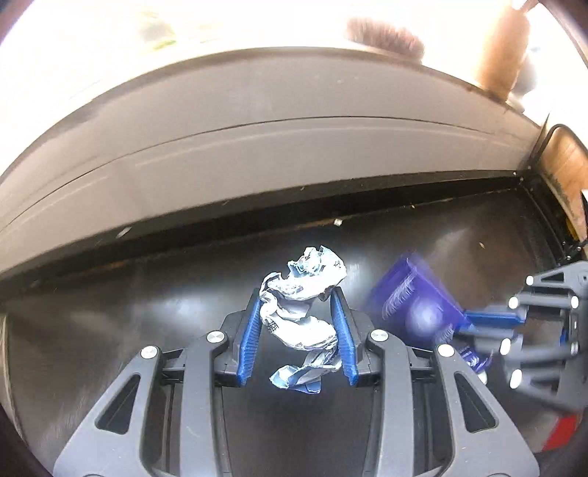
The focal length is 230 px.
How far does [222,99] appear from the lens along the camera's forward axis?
129 mm

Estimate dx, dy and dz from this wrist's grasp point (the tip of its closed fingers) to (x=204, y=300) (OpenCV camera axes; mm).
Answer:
(-82, 23, 60)

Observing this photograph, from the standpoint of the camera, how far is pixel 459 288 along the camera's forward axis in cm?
20.1

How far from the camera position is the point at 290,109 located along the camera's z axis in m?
0.15

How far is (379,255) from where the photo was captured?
22.3cm

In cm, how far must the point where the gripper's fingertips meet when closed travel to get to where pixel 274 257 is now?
9.2

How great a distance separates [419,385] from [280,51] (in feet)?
0.64

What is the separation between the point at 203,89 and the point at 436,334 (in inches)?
9.15

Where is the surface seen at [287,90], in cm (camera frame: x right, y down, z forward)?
(-0.4, -10.5, 13.6)

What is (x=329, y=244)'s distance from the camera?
0.750 feet

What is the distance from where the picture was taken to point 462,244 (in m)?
0.23

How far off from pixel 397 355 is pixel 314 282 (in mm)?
57

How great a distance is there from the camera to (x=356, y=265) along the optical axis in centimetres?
21.6

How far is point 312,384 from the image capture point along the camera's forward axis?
96mm

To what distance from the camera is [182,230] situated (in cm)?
20.3

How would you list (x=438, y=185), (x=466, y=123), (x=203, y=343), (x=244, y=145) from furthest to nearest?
1. (x=438, y=185)
2. (x=466, y=123)
3. (x=244, y=145)
4. (x=203, y=343)

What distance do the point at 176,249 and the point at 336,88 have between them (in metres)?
0.21

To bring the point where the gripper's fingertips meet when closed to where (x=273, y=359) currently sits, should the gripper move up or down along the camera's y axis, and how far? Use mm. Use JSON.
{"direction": "down", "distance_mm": 65}

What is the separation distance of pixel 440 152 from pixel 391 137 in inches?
3.61

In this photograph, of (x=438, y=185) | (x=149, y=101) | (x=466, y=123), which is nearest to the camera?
(x=149, y=101)

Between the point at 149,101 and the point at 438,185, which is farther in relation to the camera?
the point at 438,185

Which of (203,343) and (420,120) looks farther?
(420,120)

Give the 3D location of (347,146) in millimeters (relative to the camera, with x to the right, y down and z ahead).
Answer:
(49, -84, 192)

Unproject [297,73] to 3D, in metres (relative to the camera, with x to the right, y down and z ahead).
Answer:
(0.002, -0.114, 0.126)

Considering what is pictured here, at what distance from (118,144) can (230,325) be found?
0.16m

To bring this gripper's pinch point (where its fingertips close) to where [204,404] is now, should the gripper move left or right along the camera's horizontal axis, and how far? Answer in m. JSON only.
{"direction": "left", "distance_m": 0.026}

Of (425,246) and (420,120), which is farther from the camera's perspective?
(425,246)
